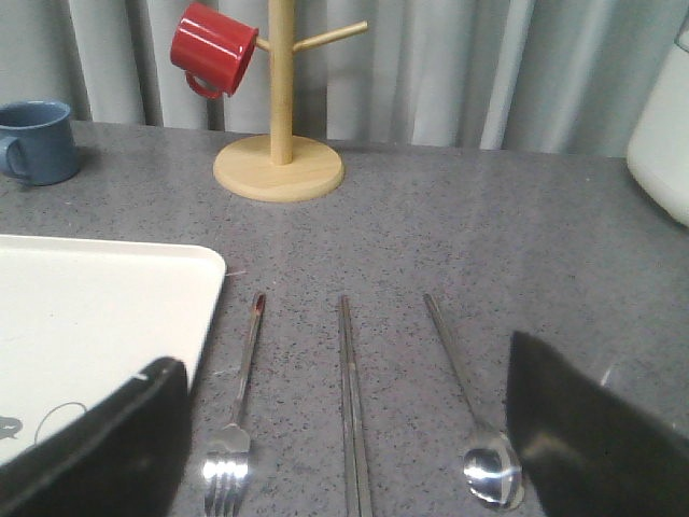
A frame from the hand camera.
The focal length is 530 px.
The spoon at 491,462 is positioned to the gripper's right.
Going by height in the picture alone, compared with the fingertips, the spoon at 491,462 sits lower.
